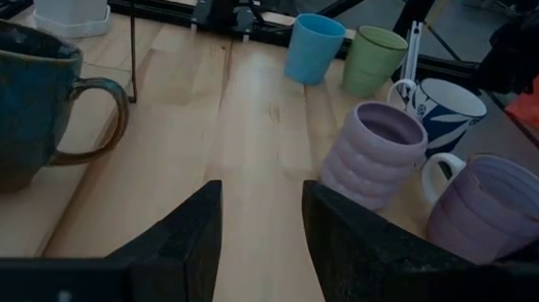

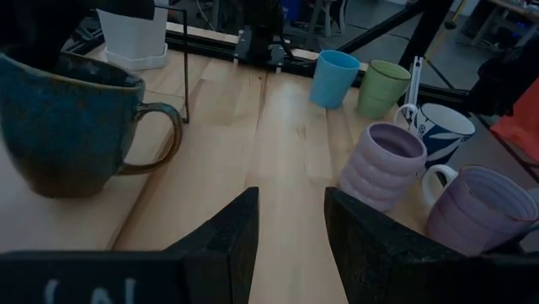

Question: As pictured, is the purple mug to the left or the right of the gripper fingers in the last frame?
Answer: right

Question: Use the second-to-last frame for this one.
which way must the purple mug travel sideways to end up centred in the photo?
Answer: left

